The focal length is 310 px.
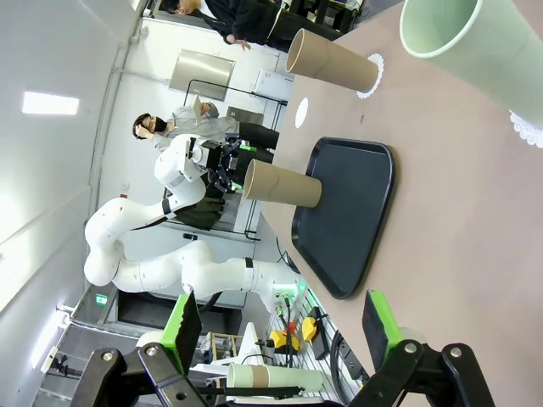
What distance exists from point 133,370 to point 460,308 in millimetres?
306

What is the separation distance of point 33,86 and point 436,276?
2.893m

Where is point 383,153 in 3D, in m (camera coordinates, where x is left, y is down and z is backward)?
(-0.174, -0.092, -0.464)

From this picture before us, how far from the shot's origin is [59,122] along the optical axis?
2483 millimetres

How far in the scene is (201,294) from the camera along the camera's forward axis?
2.946 feet

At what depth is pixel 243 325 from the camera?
4355 millimetres

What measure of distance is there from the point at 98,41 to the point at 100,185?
2.024m

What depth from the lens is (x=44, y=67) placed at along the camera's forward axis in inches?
75.26

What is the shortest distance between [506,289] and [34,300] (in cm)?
369.9

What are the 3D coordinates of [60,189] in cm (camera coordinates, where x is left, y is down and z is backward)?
(233.8, -24.8, -282.4)

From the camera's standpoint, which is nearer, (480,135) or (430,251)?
(480,135)

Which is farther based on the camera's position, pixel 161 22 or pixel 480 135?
pixel 161 22

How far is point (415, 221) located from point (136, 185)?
4263 mm

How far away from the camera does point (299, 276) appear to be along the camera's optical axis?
39.79 inches

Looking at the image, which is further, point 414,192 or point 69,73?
point 69,73

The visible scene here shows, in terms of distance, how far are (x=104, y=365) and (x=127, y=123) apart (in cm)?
437.6

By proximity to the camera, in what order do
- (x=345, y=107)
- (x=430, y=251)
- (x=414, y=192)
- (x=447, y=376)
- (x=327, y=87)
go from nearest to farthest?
(x=447, y=376) < (x=430, y=251) < (x=414, y=192) < (x=345, y=107) < (x=327, y=87)

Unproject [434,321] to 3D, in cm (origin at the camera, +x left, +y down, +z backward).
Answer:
(-18.1, 12.3, -29.9)

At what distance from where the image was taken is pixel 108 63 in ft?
10.302

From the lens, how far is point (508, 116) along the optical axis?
0.242 meters

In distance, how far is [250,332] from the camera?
126.8cm

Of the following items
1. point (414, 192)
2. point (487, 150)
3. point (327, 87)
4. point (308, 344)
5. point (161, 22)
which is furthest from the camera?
point (161, 22)

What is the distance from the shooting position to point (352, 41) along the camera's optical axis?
639 mm
